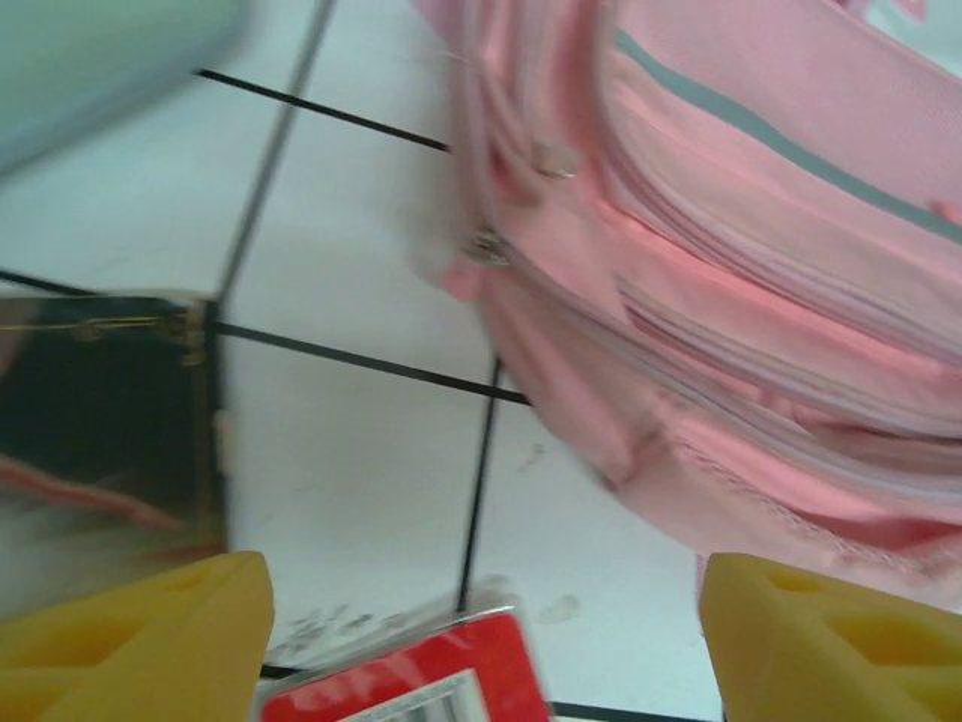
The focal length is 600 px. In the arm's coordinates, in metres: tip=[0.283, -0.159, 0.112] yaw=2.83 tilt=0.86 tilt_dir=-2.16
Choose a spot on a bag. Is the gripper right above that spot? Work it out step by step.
Bag: pixel (710, 263)
Spot straight below the gripper: (384, 581)
Offset right in the image ≈ 0.097 m
Offset up in the image ≈ 0.101 m
Image right, in the arm's axes = (cos(yaw), sin(yaw)) = (cos(2.83), sin(2.83)) = (-0.952, 0.307)
Image up, in the arm's axes = (-sin(yaw), cos(yaw)) = (-0.307, -0.952)
Move = offset right · image right + offset up · image up = 0.097 · (-0.952, 0.307) + 0.101 · (-0.307, -0.952) = (-0.123, -0.066) m
Goal = tip + move = (0.283, -0.159) + (-0.123, -0.066) = (0.160, -0.225) m
Distance to move = √((-0.123)² + (-0.066)²) = 0.140 m
Lined up (within 0.02 m)? 0.140 ≥ 0.02, so no
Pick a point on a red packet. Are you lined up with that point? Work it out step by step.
Red packet: pixel (466, 673)
Spot straight below the gripper: (384, 581)
Offset right in the image ≈ 0.025 m
Offset up in the image ≈ -0.027 m
Image right, in the arm's axes = (cos(yaw), sin(yaw)) = (cos(2.83), sin(2.83)) = (-0.952, 0.307)
Image up, in the arm's axes = (-sin(yaw), cos(yaw)) = (-0.307, -0.952)
Move = offset right · image right + offset up · image up = 0.025 · (-0.952, 0.307) + (-0.027) · (-0.307, -0.952) = (-0.016, 0.033) m
Goal = tip + move = (0.283, -0.159) + (-0.016, 0.033) = (0.267, -0.126) m
Distance to move = √((-0.016)² + 0.033²) = 0.037 m
Lined up (within 0.02 m)? 0.037 ≥ 0.02, so no
